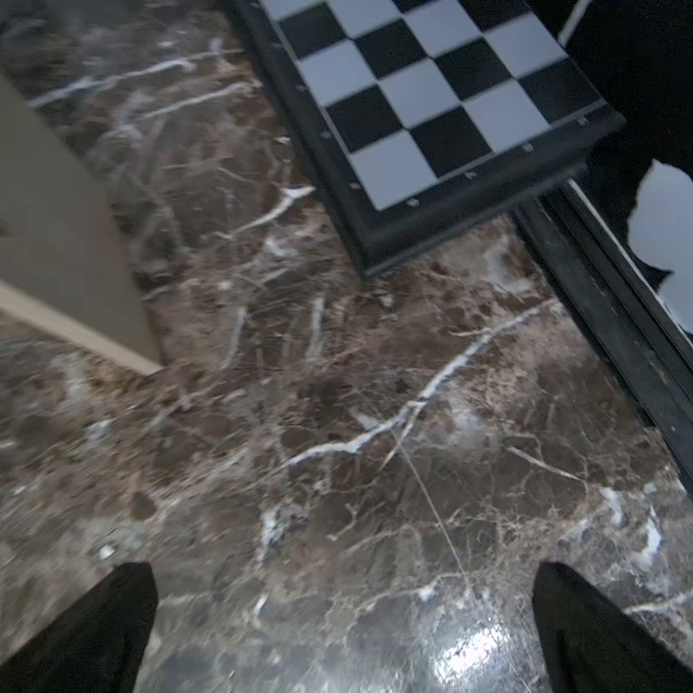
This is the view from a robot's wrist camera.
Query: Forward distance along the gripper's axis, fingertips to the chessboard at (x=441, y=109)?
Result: It's 0.22 metres.
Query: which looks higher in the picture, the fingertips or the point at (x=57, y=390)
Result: In the picture, the point at (x=57, y=390) appears higher than the fingertips.
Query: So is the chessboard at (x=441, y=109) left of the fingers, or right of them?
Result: That's right.
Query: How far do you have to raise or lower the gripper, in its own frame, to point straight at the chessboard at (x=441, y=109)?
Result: It's 0.11 metres up.
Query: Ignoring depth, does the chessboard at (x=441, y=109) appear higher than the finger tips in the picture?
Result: Yes.
